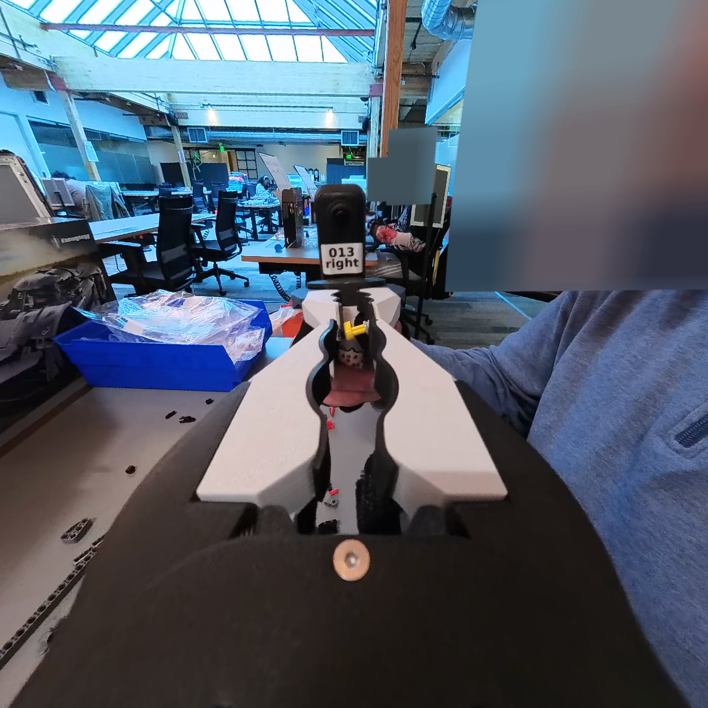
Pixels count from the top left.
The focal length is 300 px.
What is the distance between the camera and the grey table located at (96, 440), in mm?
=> 426 mm, roughly.
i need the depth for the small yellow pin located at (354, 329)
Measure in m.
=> 0.157 m, roughly.
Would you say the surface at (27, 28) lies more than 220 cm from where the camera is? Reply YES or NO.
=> YES
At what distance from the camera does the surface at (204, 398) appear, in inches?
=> Estimated at 20.2 in.
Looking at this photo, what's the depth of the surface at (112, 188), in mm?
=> I'd say 4305 mm.
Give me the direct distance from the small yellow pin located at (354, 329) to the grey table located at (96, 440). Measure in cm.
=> About 47.8 cm, straight-line.
